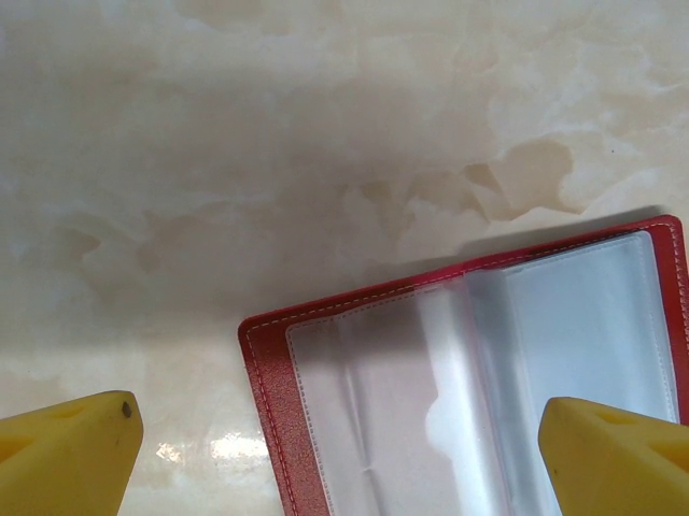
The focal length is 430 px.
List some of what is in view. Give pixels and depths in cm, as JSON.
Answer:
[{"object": "card holder", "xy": [269, 376], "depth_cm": 14.1}]

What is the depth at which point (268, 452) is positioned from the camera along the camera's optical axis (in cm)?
14.4

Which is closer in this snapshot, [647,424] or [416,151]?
[647,424]

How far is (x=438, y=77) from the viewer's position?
0.14 m

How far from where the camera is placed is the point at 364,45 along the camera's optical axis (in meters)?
0.14

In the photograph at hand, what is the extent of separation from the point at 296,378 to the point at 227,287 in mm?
38

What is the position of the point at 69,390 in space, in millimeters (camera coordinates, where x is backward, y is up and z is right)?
(-136, -42, -87)

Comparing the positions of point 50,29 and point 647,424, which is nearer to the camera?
point 647,424

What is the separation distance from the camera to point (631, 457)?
0.07 meters

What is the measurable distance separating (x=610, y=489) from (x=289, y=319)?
9.6 centimetres

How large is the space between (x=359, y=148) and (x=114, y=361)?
0.348ft

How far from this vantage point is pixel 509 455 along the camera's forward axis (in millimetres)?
150

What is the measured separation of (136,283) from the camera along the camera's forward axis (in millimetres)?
136

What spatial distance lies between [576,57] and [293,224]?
0.374 ft

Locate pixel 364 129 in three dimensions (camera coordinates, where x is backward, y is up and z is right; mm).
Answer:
(-140, 44, 9)

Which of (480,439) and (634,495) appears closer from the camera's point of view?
(634,495)

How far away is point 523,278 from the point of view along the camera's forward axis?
14.1 centimetres

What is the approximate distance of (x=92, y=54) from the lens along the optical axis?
0.13 meters
